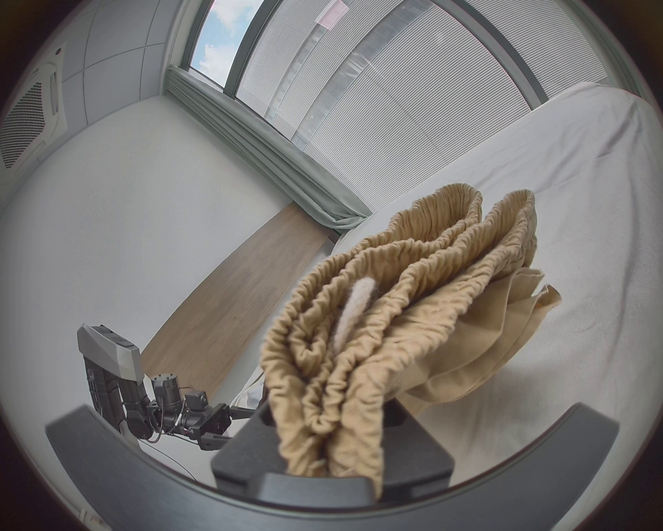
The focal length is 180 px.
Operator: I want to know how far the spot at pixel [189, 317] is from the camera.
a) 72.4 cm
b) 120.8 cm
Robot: a) 72.4 cm
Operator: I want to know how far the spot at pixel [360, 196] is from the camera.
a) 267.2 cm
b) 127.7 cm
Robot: b) 127.7 cm
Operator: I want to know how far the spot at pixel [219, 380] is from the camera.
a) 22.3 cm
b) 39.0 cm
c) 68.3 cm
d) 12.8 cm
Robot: c) 68.3 cm
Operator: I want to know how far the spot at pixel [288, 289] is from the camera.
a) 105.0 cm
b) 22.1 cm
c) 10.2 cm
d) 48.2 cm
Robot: a) 105.0 cm
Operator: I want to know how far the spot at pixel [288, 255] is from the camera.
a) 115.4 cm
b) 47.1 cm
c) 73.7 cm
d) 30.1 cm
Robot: a) 115.4 cm
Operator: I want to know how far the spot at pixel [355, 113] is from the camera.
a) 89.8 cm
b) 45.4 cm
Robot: a) 89.8 cm
